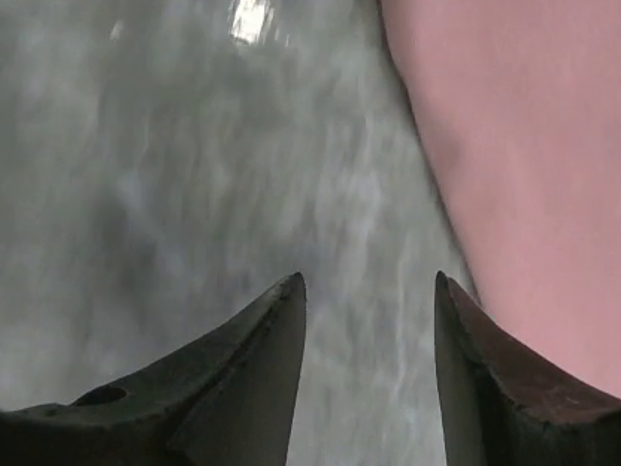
(1) If something struck the marble at pixel (155,121) on its right as seen in the photo, would the marble at pixel (155,121) move toward the middle or the edge of the frame?
Solution: The edge.
(2) Viewing the camera frame correctly, on which side of the gripper is the marble at pixel (155,121), right or left?
Solution: Left.
(3) To slide the pink fabric at pixel (620,36) to the nearest side edge of the photo, which way should it move, left or right?
Solution: Right.
